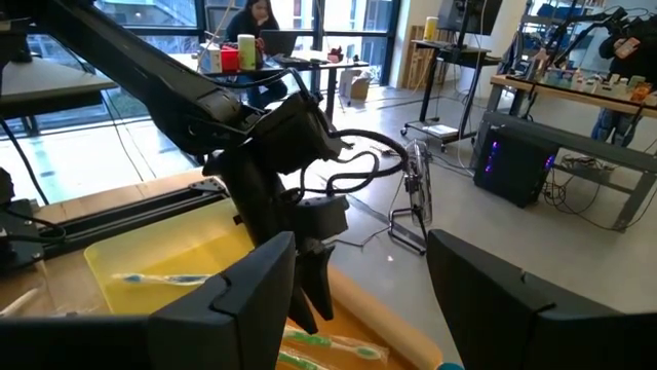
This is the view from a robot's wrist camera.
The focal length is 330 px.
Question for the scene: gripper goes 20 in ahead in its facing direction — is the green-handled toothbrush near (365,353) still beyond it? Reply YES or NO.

NO

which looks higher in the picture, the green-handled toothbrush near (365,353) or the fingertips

the fingertips

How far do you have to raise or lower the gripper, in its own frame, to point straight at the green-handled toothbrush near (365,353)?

11.6 in down

